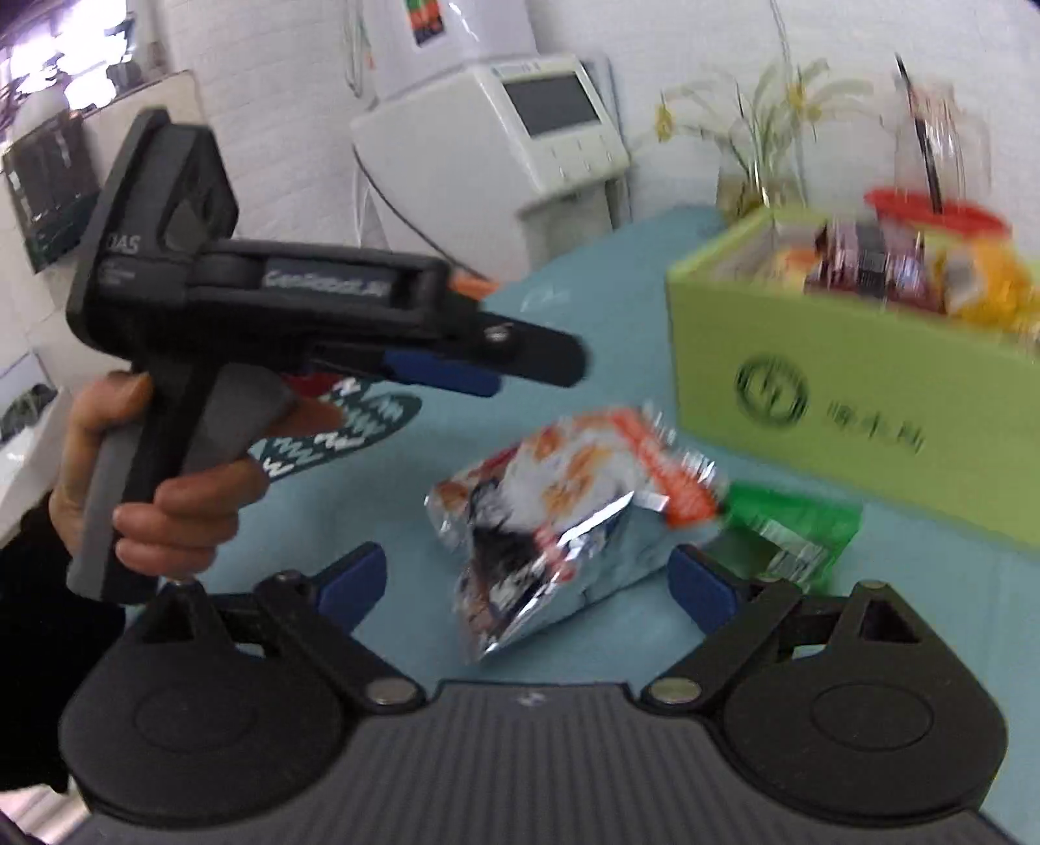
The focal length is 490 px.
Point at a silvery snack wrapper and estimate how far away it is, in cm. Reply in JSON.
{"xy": [565, 517], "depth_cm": 16.0}
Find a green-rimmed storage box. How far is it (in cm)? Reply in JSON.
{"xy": [918, 409], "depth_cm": 14.8}
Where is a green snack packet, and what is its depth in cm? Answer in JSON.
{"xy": [810, 532], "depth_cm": 13.5}
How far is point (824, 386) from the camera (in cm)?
17.8
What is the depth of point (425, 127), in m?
0.635
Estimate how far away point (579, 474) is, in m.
0.171
